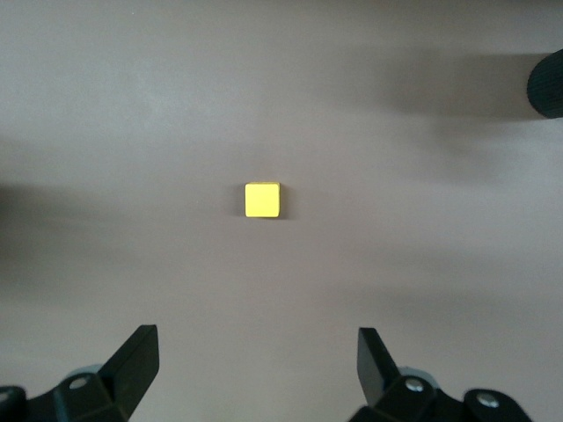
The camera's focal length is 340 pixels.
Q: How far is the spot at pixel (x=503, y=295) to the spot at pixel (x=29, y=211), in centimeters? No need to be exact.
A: 81 centimeters.
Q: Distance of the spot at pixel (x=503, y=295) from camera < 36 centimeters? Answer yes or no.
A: No.
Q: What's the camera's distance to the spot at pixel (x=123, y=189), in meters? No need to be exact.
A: 0.57 meters.
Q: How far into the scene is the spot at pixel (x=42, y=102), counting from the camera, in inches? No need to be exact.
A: 22 inches.
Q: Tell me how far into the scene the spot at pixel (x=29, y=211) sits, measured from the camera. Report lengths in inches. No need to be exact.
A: 23 inches.
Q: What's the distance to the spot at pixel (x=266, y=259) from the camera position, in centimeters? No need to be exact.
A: 57 centimeters.
